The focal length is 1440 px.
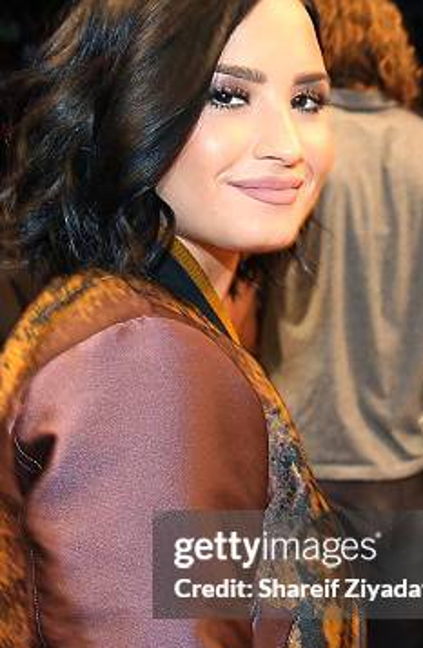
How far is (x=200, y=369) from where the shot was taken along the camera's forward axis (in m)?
0.86

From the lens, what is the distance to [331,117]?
215cm

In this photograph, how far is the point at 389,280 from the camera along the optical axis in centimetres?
217

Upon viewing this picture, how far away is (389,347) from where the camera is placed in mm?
2176

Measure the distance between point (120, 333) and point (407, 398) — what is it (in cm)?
138

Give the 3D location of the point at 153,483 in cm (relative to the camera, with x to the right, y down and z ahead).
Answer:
(-3, 9, 82)

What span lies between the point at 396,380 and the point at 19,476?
1.33 meters

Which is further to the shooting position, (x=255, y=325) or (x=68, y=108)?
(x=255, y=325)

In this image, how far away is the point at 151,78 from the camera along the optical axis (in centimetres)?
97

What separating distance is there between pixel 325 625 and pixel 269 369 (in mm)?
1208

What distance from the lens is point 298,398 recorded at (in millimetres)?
2176

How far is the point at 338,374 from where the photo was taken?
2.17 meters

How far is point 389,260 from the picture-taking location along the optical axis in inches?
85.3

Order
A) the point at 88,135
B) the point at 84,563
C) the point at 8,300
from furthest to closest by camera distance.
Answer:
1. the point at 8,300
2. the point at 88,135
3. the point at 84,563

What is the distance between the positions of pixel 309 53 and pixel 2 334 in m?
0.94

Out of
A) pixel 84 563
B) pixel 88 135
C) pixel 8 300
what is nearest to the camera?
pixel 84 563

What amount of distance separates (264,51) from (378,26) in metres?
1.19

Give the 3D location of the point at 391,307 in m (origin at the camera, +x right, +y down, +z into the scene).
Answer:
(0.27, -0.02, 2.17)

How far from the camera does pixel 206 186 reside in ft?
3.35

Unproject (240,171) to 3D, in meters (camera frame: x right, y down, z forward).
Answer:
(0.02, -0.11, 1.03)

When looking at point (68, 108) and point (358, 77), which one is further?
point (358, 77)

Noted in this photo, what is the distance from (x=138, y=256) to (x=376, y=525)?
1.23 metres

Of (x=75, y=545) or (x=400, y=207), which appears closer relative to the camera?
(x=75, y=545)
